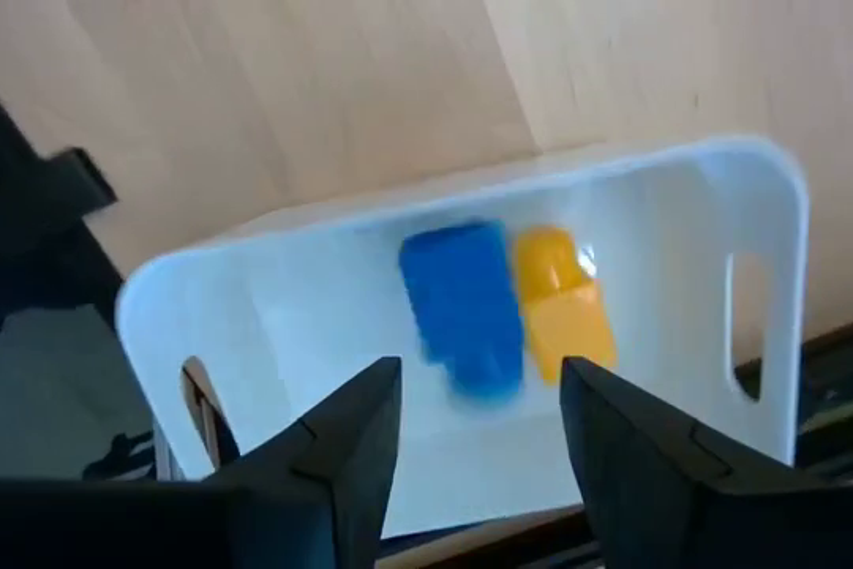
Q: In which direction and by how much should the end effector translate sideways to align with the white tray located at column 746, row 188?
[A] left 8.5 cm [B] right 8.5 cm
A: B
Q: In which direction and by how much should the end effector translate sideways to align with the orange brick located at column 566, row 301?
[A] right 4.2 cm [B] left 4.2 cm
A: A
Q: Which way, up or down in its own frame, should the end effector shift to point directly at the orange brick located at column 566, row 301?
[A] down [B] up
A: A
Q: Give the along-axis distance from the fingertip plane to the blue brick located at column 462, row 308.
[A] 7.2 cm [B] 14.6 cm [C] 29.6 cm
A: A
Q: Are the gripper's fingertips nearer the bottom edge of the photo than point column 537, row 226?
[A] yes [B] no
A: A
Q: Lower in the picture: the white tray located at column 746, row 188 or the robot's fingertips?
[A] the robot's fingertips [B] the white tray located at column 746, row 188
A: A
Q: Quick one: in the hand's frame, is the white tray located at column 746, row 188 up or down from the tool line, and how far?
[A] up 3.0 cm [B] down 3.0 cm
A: A
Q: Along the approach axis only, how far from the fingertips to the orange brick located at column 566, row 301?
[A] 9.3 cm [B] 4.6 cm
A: A
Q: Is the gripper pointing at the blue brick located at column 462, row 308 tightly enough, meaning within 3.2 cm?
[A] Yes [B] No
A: A
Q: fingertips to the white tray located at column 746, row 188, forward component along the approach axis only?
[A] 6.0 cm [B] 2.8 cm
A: A
